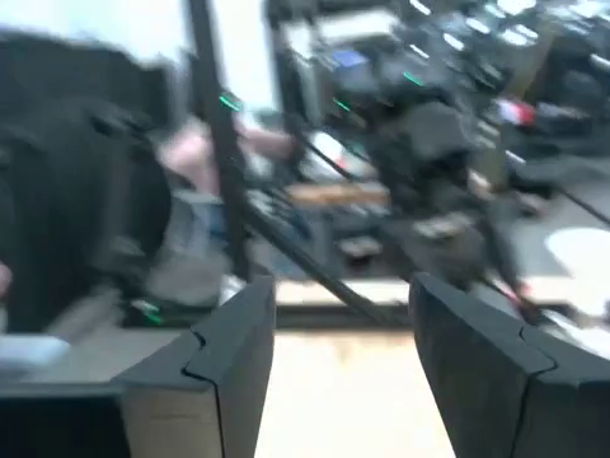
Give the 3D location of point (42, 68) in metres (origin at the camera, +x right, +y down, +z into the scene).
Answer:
(-1.590, -0.974, 2.496)

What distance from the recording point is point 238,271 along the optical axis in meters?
0.702

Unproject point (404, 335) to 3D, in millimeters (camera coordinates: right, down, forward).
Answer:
(165, 175, 683)

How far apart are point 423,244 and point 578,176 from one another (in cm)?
466.7

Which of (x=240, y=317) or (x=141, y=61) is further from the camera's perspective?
(x=141, y=61)

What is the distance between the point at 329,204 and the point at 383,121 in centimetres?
136.1

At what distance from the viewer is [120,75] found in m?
3.153

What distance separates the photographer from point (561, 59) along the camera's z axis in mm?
3678

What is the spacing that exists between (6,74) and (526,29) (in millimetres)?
3957

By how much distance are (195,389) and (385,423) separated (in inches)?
20.39

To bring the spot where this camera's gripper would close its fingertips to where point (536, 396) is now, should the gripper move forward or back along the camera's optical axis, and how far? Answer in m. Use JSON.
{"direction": "back", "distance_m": 0.049}

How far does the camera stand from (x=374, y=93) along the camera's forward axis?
0.349 metres

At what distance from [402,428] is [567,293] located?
0.415 meters

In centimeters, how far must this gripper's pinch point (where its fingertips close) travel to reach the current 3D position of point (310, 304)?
69.1

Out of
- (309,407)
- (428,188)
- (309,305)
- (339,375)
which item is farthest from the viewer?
(309,305)

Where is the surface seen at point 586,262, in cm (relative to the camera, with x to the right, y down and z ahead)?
(34.9, 4.2, 50.6)

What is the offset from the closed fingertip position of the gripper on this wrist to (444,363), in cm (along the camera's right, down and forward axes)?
(1.9, 1.2, -1.9)

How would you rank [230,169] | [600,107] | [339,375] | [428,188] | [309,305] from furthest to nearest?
[600,107], [309,305], [230,169], [339,375], [428,188]

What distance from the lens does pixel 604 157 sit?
13.106 feet

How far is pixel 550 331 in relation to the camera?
1.989 feet

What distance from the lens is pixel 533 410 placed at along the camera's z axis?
0.061 meters

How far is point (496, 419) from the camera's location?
71mm

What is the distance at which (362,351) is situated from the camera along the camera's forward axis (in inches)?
25.82

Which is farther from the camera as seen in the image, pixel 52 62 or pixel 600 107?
pixel 600 107

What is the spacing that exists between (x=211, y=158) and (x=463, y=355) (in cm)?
60.8

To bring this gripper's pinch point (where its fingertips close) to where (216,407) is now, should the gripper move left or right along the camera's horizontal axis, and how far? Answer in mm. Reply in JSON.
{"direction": "left", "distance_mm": 25}
